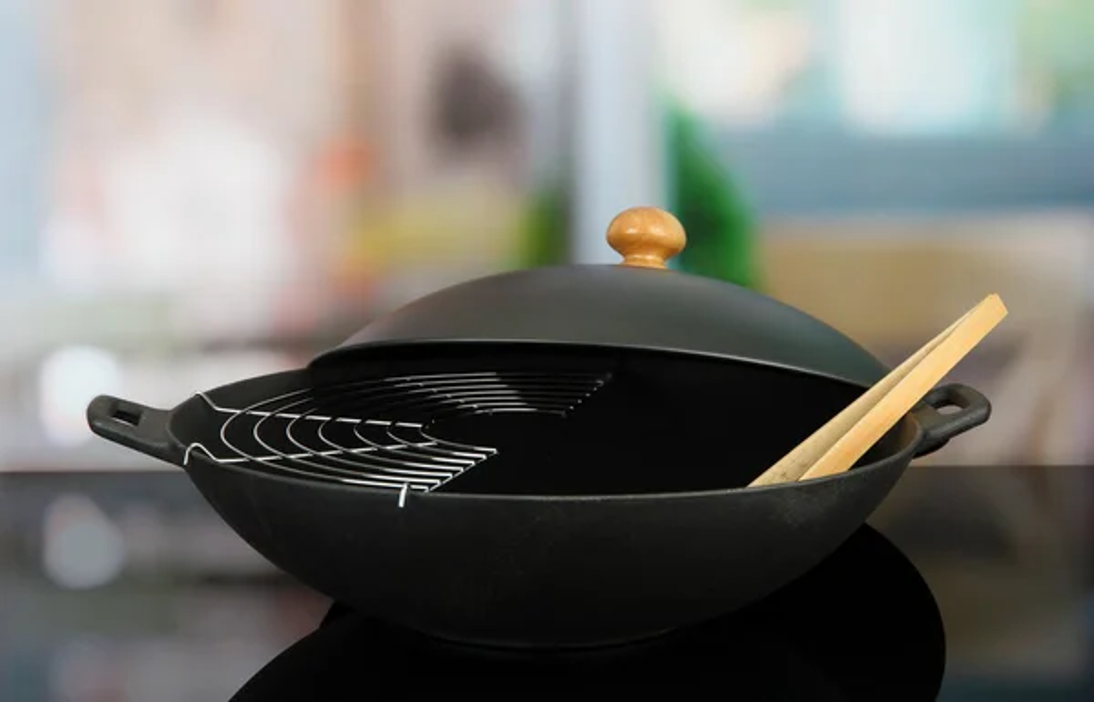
The longest visible dimension of the wok pan body located at 557,524 is 390 mm.
Looking at the wok pan body located at 557,524 and the wok lid located at 624,312, what sits nearer the lens is the wok pan body.
From one end to the other, the wok lid located at 624,312 is roughly 312 mm.
